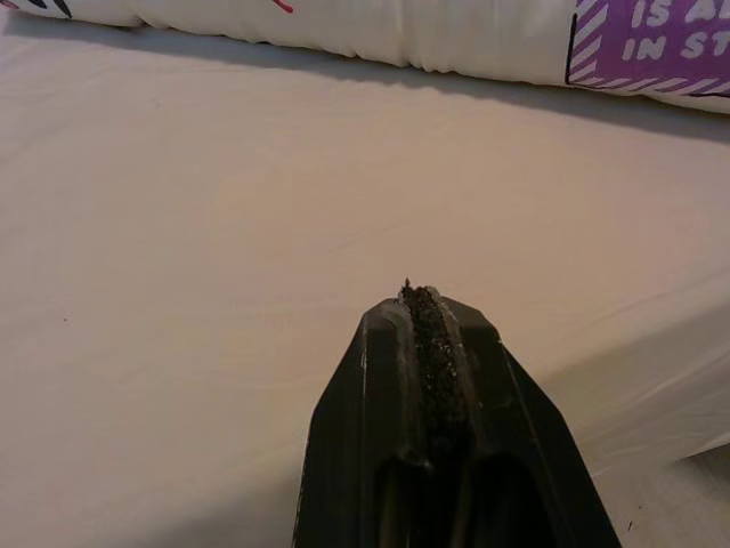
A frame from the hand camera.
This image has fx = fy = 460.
(1) Estimate how far the spot at pixel (476, 329) lies from the spot at pixel (558, 420) in the physical scene. (in centimetres)
Solution: 1.9 centimeters.
(2) how far the spot at pixel (590, 91) from the spot at pixel (264, 224)
[1] 9.4 centimeters
[2] 18.2 centimeters
Solution: [2]
(3) Give me the range from the camera to the spot at pixel (590, 91).
[1] 70.2 centimeters
[2] 24.1 centimeters
[3] 41.1 centimeters
Solution: [2]
(4) Which has the lower depth value, the spot at pixel (558, 420) or the spot at pixel (689, 90)?
[1] the spot at pixel (558, 420)
[2] the spot at pixel (689, 90)
Solution: [1]
(5) So how far away from us is the spot at pixel (476, 329) in this picture?
[1] 8.0 centimeters
[2] 4.3 centimeters
Solution: [1]
(6) Can you tell how far the spot at pixel (222, 491) is from the camera?
[1] 14.8 centimeters
[2] 9.0 centimeters
Solution: [1]
(7) Please determine how far apart the spot at pixel (222, 491) and the spot at pixel (689, 90) are.
[1] 25.3 centimeters
[2] 12.4 centimeters
Solution: [1]
